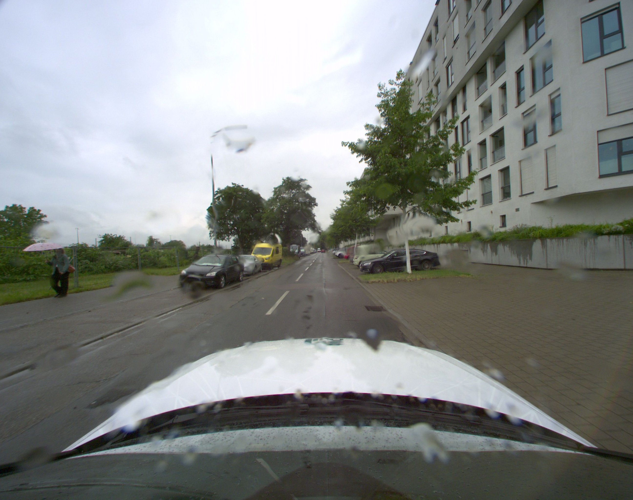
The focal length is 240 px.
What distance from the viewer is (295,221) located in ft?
117

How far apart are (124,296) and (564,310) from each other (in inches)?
526

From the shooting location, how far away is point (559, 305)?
5439 mm

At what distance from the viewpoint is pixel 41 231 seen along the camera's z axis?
2012 inches

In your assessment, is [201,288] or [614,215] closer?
[201,288]

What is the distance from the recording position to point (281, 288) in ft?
32.1

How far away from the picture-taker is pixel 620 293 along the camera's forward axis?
5945mm

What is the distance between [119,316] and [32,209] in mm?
74578

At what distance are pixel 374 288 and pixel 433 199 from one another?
461cm

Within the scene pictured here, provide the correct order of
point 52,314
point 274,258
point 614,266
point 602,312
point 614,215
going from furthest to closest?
point 274,258, point 614,215, point 614,266, point 52,314, point 602,312

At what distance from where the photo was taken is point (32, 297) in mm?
8260

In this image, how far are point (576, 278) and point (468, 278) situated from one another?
125 inches

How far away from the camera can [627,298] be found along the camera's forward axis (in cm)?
549

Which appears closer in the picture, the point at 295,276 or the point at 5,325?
the point at 5,325

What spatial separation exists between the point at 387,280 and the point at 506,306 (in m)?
5.24

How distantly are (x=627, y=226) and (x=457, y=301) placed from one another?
907cm

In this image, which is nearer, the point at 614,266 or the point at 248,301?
the point at 248,301

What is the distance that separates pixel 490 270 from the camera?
1195 centimetres

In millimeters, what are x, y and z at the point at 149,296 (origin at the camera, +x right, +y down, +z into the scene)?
(-6698, 1824, 9255)

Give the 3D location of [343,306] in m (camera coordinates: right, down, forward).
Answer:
(0.61, 1.54, 6.44)

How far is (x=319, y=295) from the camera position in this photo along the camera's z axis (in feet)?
26.6

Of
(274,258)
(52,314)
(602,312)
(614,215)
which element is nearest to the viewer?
(602,312)

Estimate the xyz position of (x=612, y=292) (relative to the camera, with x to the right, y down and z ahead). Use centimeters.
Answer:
(754, 113, 613)
